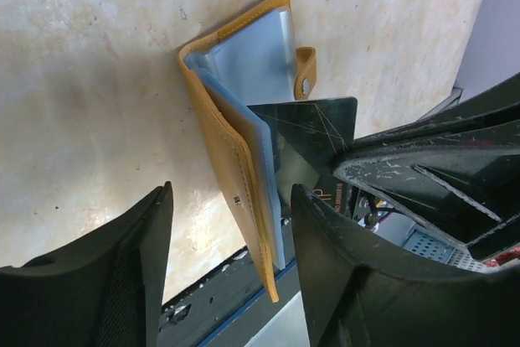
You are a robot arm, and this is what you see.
Q1. What forward distance along the approach axis separates the fingertips from the card holder located at [229, 131]?
A1. About 1.1 centimetres

